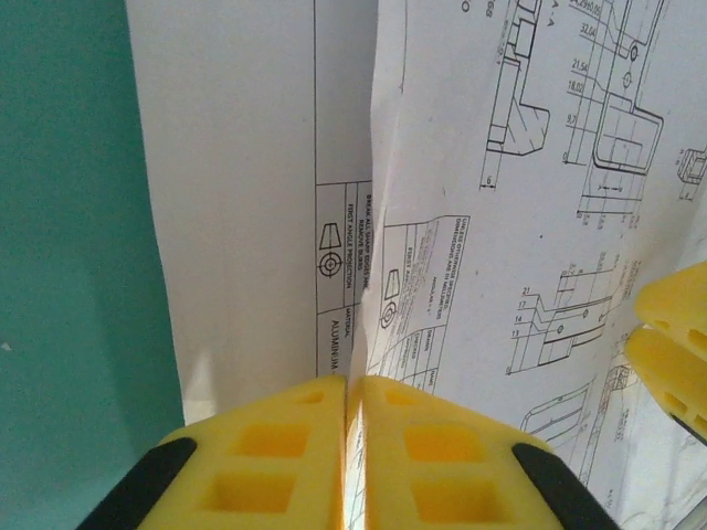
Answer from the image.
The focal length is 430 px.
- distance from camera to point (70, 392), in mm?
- 78 mm.
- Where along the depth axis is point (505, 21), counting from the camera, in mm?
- 98 mm from the camera.
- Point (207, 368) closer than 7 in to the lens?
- Yes
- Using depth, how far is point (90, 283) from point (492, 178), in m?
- That's roughly 0.094 m.
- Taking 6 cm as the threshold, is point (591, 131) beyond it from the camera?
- Yes
